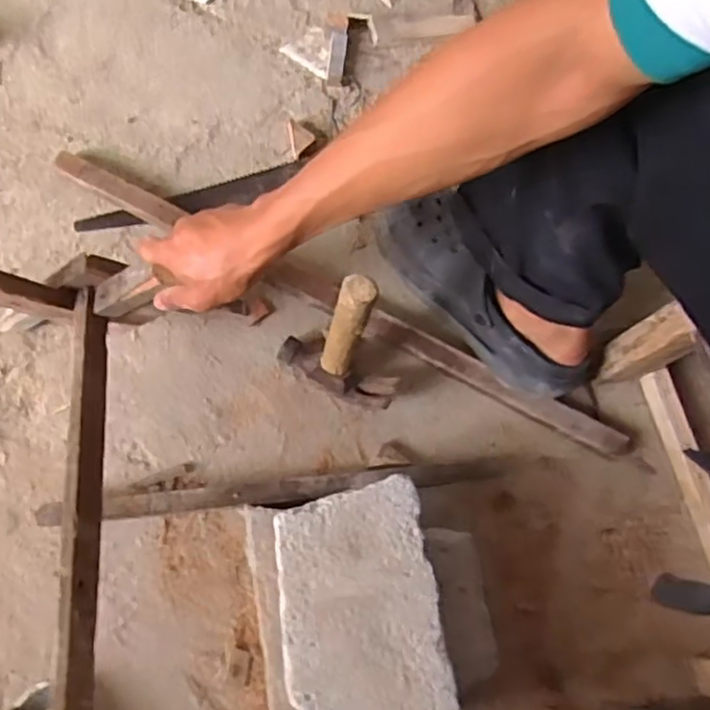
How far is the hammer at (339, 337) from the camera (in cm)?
64.9
